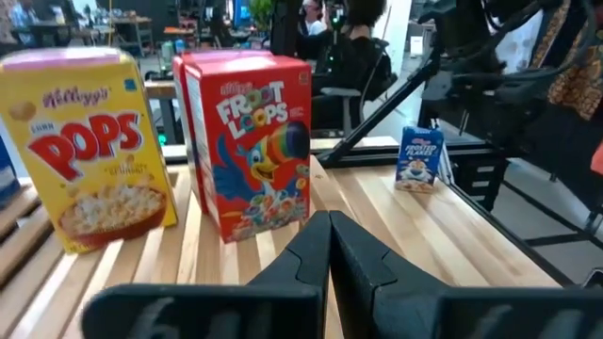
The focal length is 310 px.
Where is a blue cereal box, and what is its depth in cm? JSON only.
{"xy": [421, 142], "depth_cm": 57.4}
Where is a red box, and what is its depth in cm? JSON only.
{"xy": [250, 92], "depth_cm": 18.4}
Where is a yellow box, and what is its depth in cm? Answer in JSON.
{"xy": [73, 104], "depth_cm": 18.0}
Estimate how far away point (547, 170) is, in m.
2.645
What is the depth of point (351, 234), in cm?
8.4
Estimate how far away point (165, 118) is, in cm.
174.7
